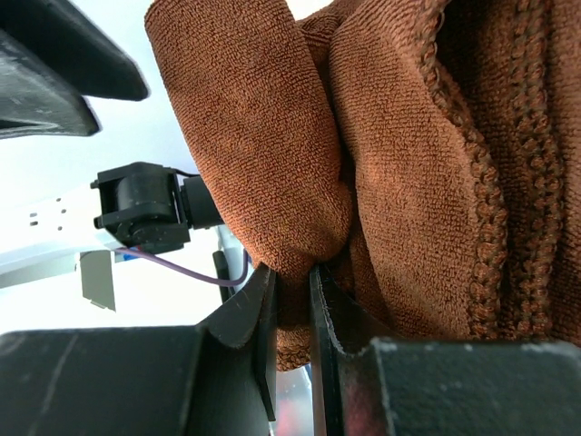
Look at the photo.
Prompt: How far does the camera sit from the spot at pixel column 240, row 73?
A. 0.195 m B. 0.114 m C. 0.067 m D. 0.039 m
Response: B. 0.114 m

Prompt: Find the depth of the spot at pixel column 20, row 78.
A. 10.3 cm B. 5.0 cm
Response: A. 10.3 cm

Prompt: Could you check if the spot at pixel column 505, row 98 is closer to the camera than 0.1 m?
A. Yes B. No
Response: A. Yes

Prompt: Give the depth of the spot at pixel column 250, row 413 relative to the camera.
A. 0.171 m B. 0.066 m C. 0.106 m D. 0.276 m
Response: B. 0.066 m

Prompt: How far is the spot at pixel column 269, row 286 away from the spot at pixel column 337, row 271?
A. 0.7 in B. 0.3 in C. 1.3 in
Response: C. 1.3 in

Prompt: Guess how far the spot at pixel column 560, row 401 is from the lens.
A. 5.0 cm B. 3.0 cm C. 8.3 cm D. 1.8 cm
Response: B. 3.0 cm

